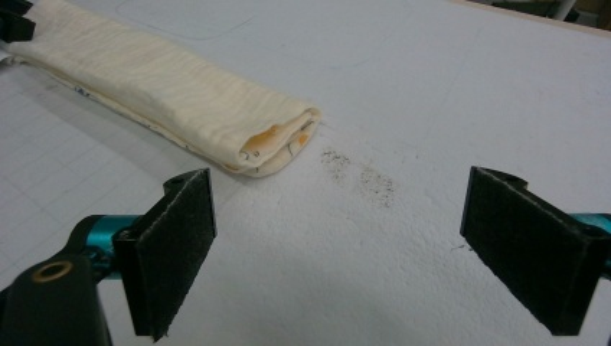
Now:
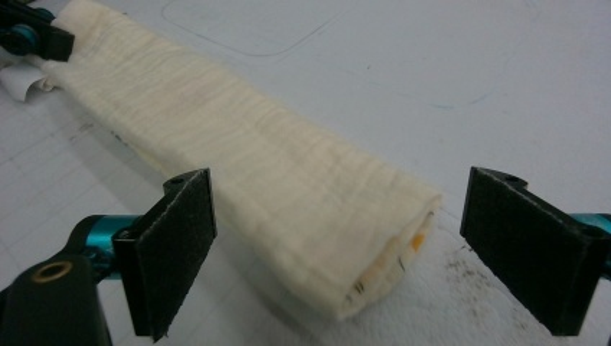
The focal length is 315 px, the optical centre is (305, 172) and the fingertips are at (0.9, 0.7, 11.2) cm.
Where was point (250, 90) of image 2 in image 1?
[185, 52]
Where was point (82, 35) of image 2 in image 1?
[43, 23]
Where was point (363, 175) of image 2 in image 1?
[265, 98]
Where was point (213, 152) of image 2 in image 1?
[158, 85]
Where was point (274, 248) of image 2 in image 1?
[200, 128]
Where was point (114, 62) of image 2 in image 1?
[74, 36]
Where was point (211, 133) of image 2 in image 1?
[155, 78]
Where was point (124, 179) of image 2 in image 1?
[86, 119]
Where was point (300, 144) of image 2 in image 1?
[222, 82]
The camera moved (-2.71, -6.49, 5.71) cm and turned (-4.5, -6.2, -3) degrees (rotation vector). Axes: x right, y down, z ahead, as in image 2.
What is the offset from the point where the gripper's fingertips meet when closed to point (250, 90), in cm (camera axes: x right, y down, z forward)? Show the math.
In image 1: (185, 52)
Lens distortion: small
Corrected for the turn = (185, 52) rotated by (4.5, 6.2, 3) degrees = (226, 22)
Parallax in y = 22 - 90 = -68 px
Pixels from centre = 22 - 172 = -150 px
Depth = (focal length × move down - pixels from centre × move ahead) / parallax = (315 × (-6.49) - (-150) × 5.71) / (-68) = (-2044.35 - (-856.5)) / (-68) = -1187.85 / (-68) = 17.5 cm
Right of the camera = (x - centre x) × depth / focal length = (250 - 305) × 17.5 / 315 = -3.1 cm
Down from the camera = (y - centre y) × depth / focal length = (90 - 172) × 17.5 / 315 = -4.6 cm
From the fingertips = (right, down, depth) - fingertips = (-3.1, -4.6, 17.5) - (0.9, 0.7, 11.2) = (-4.0, -5.3, 6.3) cm
Would the fingertips close on that exact spot? no
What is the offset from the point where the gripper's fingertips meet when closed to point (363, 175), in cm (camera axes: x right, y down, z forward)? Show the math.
In image 1: (265, 98)
Lens distortion: small
Corrected for the turn = (265, 98) rotated by (4.5, 6.2, 3) degrees = (303, 71)
Parallax in y = 71 - 175 = -104 px
Pixels from centre = 71 - 172 = -101 px
Depth = (focal length × move down - pixels from centre × move ahead) / parallax = (315 × (-6.49) - (-101) × 5.71) / (-104) = (-2044.35 - (-576.71)) / (-104) = -1467.64 / (-104) = 14.1 cm
Right of the camera = (x - centre x) × depth / focal length = (363 - 305) × 14.1 / 315 = 2.6 cm
Down from the camera = (y - centre y) × depth / focal length = (175 - 172) × 14.1 / 315 = 0.1 cm
From the fingertips = (right, down, depth) - fingertips = (2.6, 0.1, 14.1) - (0.9, 0.7, 11.2) = (1.7, -0.6, 2.9) cm
Would the fingertips close on that exact spot? no
